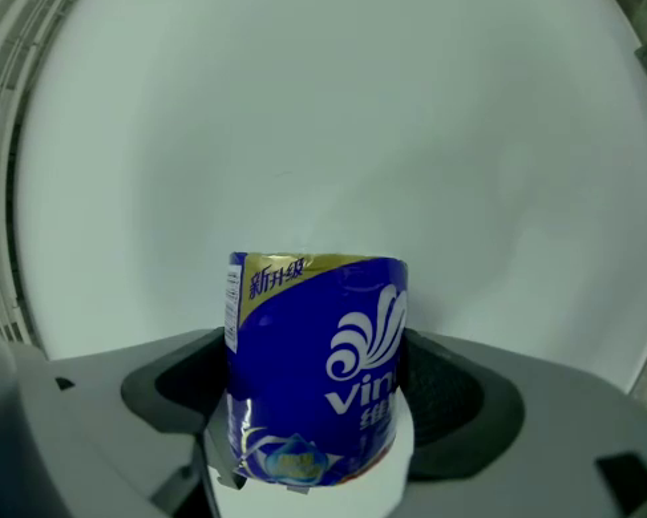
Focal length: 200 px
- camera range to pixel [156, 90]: 0.139 metres
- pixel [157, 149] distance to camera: 0.155 metres
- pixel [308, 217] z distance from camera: 0.156 metres
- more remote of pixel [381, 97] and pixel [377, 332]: pixel [381, 97]
